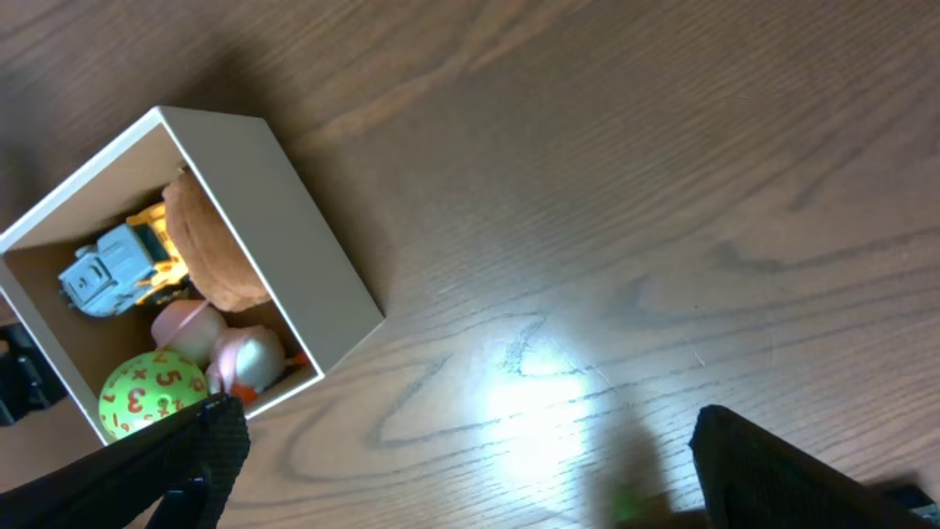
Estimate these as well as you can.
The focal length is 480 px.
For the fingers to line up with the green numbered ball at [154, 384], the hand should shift 21.6cm left.
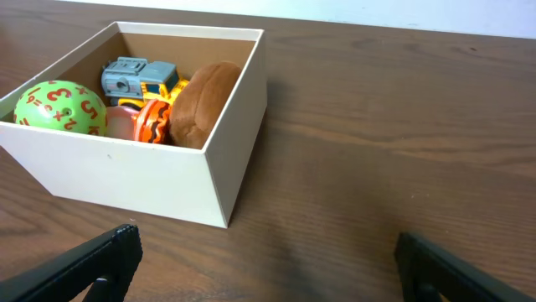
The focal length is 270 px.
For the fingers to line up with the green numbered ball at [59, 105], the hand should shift 16.6cm left.
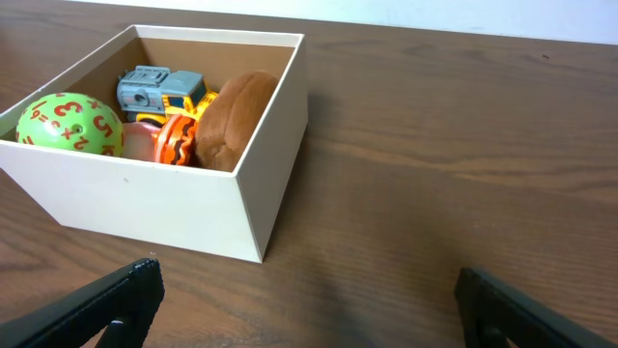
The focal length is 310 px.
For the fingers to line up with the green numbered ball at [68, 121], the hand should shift 16.6cm left.
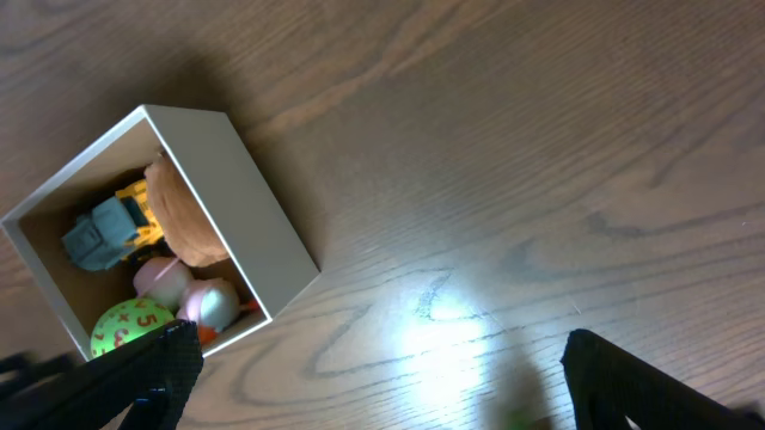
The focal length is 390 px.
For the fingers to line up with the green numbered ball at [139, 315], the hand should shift 21.2cm left.
